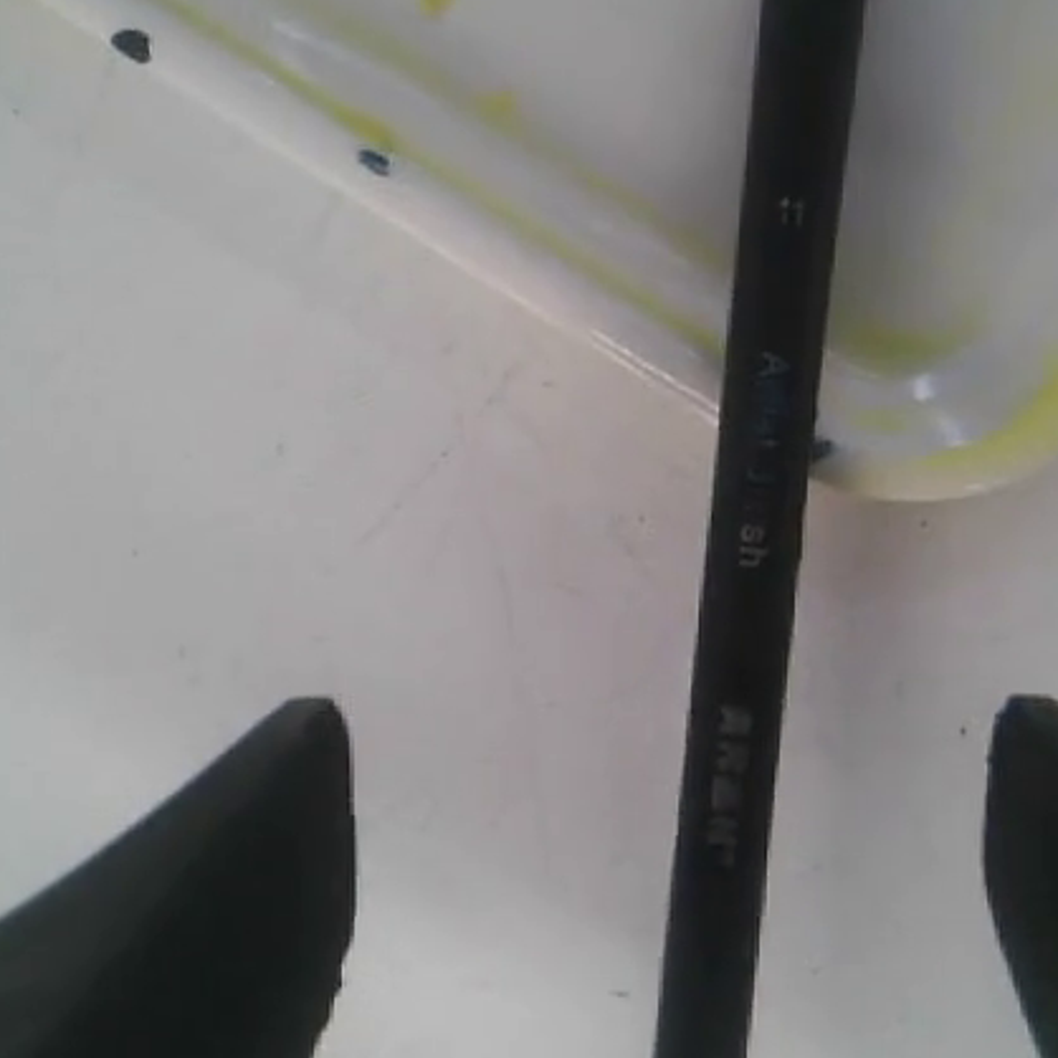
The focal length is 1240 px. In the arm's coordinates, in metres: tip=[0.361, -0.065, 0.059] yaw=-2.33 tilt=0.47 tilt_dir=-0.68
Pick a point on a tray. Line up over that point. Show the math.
Tray: at (515, 74)
Spot straight below the gripper: (676, 758)
Gap right in the picture ≈ -0.022 m
Gap up in the picture ≈ 0.089 m
Picture right, in the arm's axes = (cos(yaw), sin(yaw)) = (cos(-2.33), sin(-2.33)) = (-0.688, -0.725)
Picture up, in the arm's axes = (-sin(yaw), cos(yaw)) = (0.725, -0.688)
Move = gap right × picture right + gap up × picture up = -0.022 × (-0.688, -0.725) + 0.089 × (0.725, -0.688) = (0.080, -0.045) m
New position = tip + move = (0.361, -0.065) + (0.080, -0.045) = (0.441, -0.110) m
Distance to move = √(0.080² + (-0.045)²) = 0.092 m
Lined up already (within 0.02 m)? 0.092 ≥ 0.02, so no
